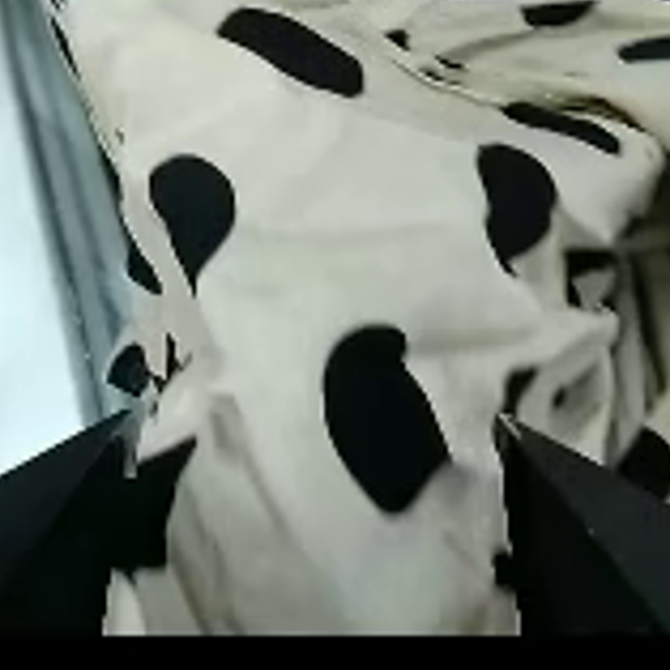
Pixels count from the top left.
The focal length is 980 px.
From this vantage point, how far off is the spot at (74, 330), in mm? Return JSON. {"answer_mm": 533}
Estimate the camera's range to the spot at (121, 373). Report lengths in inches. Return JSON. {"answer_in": 18.5}
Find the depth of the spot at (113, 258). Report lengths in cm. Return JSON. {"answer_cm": 56.0}
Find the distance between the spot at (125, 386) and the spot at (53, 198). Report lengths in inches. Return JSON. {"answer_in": 7.6}
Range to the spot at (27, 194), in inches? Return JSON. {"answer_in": 23.6}
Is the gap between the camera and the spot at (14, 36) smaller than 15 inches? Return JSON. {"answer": false}
